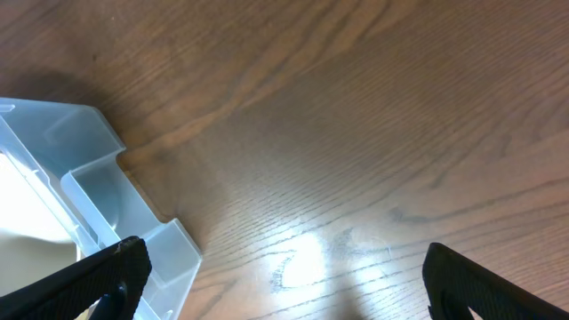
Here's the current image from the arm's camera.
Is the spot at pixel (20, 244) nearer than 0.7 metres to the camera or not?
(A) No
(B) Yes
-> (B)
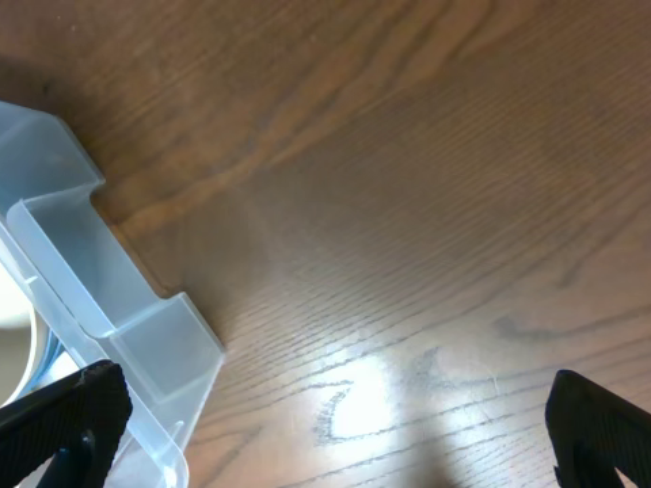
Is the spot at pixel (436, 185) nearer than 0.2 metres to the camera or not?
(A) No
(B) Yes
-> (A)
